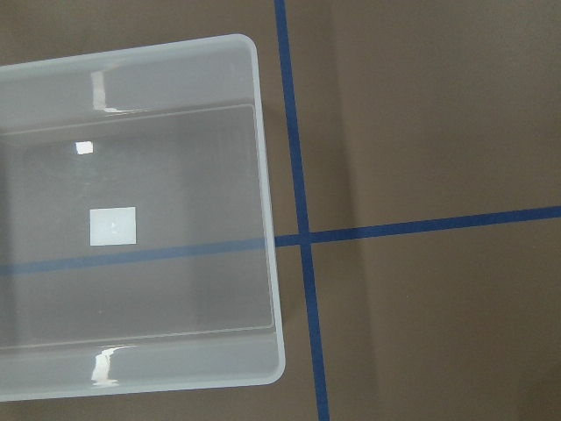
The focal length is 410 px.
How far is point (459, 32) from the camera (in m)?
0.38
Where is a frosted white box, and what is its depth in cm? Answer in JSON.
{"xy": [152, 129], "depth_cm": 39.1}
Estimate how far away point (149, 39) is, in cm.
39.7
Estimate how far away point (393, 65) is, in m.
0.38
